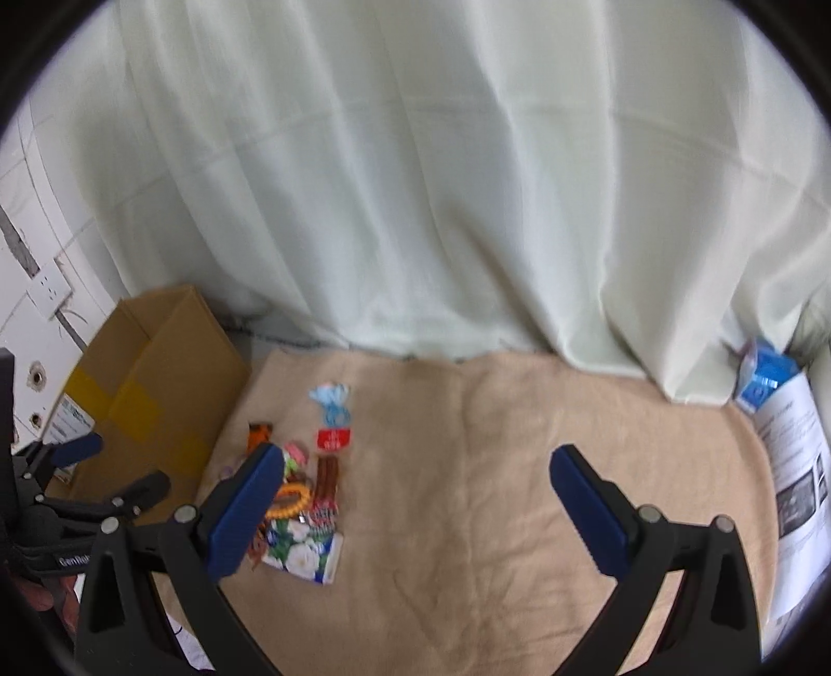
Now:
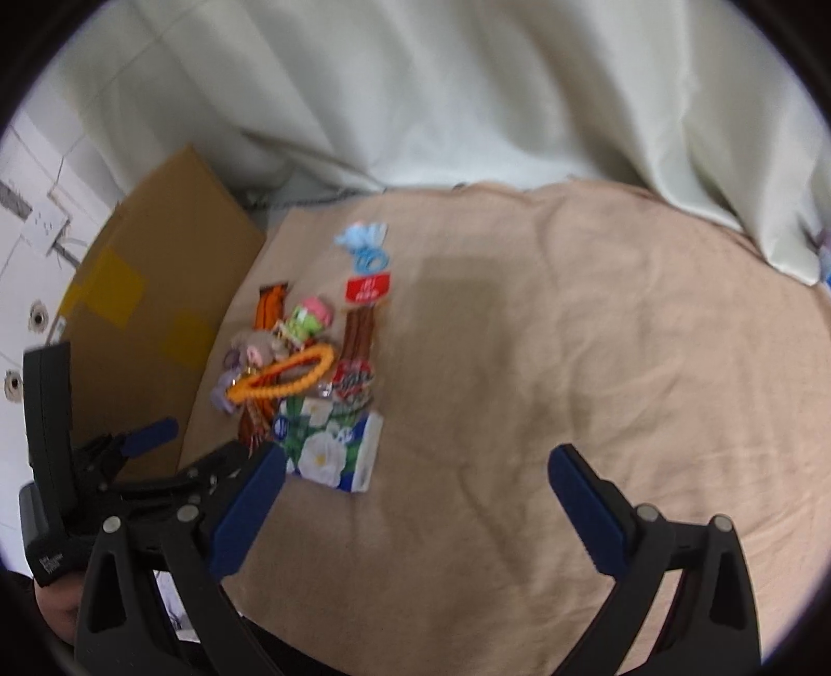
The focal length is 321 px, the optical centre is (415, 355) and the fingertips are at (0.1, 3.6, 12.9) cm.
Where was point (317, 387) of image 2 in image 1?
[299, 514]
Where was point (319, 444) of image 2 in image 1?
[300, 552]
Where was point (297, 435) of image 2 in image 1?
[284, 545]
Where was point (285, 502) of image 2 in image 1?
[273, 586]
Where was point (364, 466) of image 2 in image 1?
[331, 567]
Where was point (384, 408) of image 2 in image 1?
[344, 531]
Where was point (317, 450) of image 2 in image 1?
[299, 556]
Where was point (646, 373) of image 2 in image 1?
[530, 514]
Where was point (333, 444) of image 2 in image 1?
[310, 553]
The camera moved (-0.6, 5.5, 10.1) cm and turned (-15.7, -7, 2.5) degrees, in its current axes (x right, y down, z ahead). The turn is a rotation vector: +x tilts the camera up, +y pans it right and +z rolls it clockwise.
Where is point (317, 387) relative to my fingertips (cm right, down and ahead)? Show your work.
Match in image 1: (299, 514)
Lens distortion: too large to triangulate
Depth ≈ 20.2 cm
Right of the camera ≈ -6.4 cm
Down from the camera ≈ 2.1 cm
Offset = (right, down, depth) - fingertips = (-6.4, 2.1, 20.2) - (0.1, 3.6, 12.9) = (-6.5, -1.5, 7.3) cm
Would the fingertips close on that exact spot? no
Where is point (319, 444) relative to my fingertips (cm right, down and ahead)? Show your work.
Match in image 1: (300, 552)
Lens distortion: too large to triangulate
Depth ≈ 18.2 cm
Right of the camera ≈ -5.8 cm
Down from the camera ≈ 5.3 cm
Offset = (right, down, depth) - fingertips = (-5.8, 5.3, 18.2) - (0.1, 3.6, 12.9) = (-5.9, 1.7, 5.3) cm
Would the fingertips close on that exact spot? no
